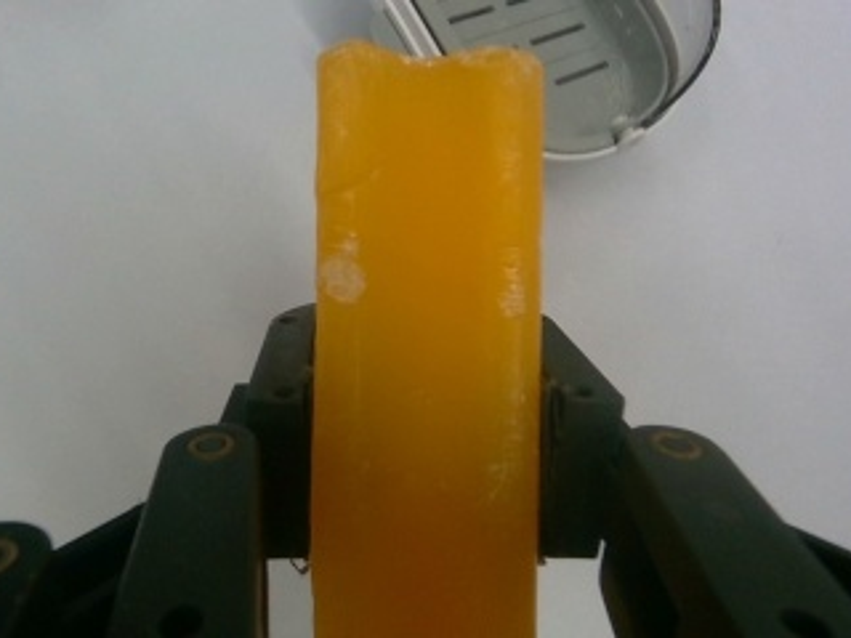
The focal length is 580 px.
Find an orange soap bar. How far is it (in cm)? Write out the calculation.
Pixel: (432, 123)
Edges: (317, 339), (538, 343)
Size in pixels = sqrt((538 - 317)**2 + (343 - 339)**2) = 221 px
True size ~ 2.8 cm
Distance from the camera = focal length * true size / size in pixels = 580 * 2.8 / 221 = 7.3 cm
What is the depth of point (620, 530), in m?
0.070
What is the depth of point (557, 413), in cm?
7.5
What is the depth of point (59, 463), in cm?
21.5
